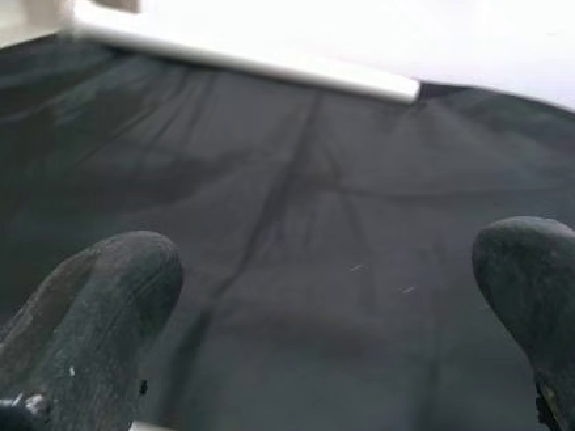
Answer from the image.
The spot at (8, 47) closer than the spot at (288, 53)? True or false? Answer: True
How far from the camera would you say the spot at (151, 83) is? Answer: 45.7 centimetres
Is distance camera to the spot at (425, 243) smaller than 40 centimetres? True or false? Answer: True
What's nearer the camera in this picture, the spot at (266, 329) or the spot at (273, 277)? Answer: The spot at (266, 329)
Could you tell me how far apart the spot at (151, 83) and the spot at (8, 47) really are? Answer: 14.3 centimetres
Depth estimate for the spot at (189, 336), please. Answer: 17.8 centimetres
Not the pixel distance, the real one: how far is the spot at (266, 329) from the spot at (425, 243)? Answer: 11.0 centimetres
